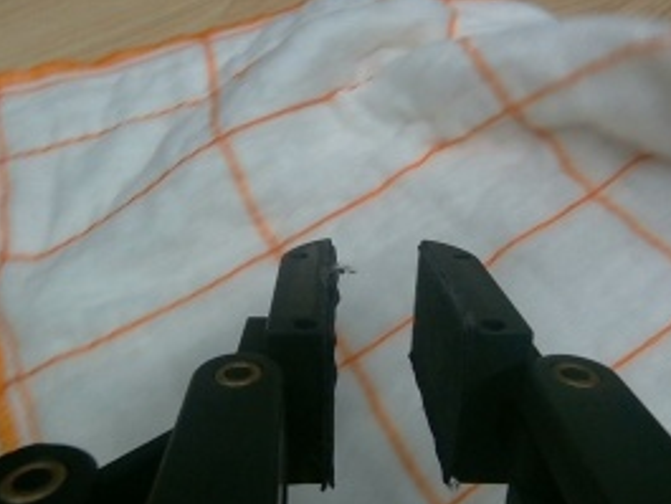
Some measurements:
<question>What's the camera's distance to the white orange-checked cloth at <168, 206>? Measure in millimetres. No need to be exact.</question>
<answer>186 mm.</answer>
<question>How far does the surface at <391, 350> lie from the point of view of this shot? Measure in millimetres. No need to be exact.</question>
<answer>155 mm.</answer>
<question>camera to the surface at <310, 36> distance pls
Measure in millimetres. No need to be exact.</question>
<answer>227 mm.</answer>
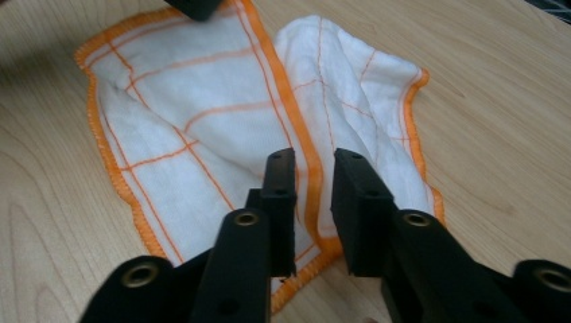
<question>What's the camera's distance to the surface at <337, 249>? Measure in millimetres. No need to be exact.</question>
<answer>151 mm.</answer>
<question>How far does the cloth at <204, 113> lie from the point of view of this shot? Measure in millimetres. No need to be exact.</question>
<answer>164 mm.</answer>
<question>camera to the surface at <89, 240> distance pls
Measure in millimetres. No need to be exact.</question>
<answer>144 mm.</answer>
